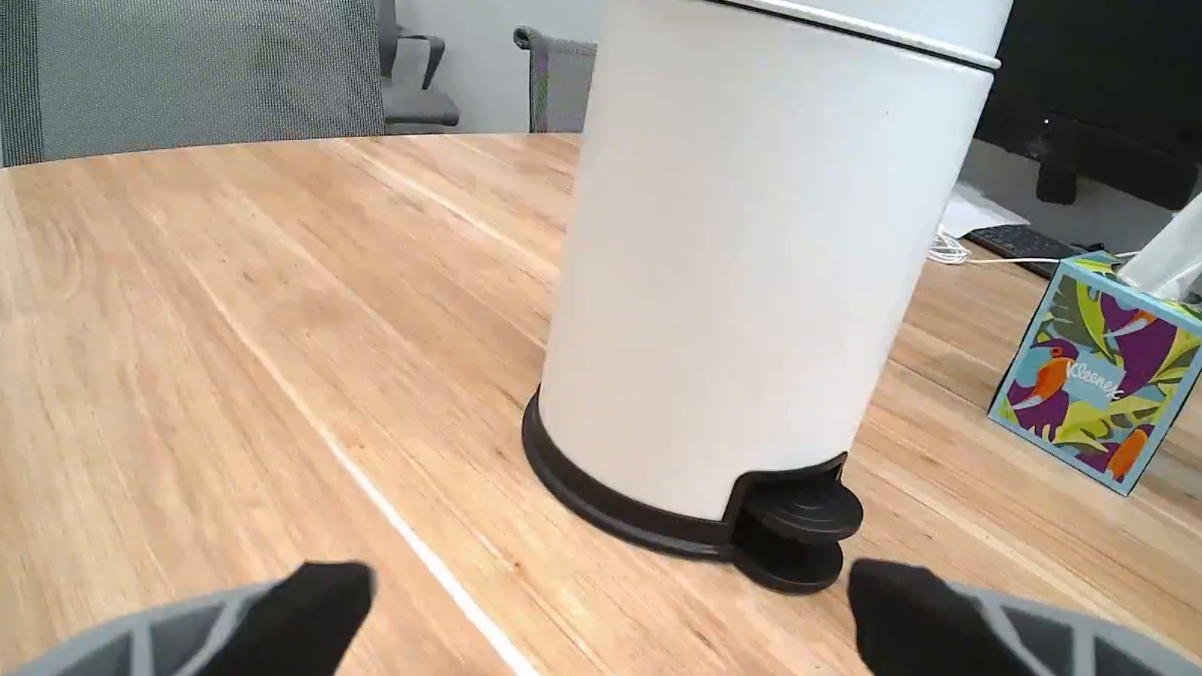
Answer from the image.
1. Distance, the colourful tissue box at (1101, 375) to the white tissue at (1196, 235), in cm?
Straight line: 10.9 centimeters.
2. Does a 4.8 centimeters opening suffice to grasp the colourful tissue box across its width?
nope
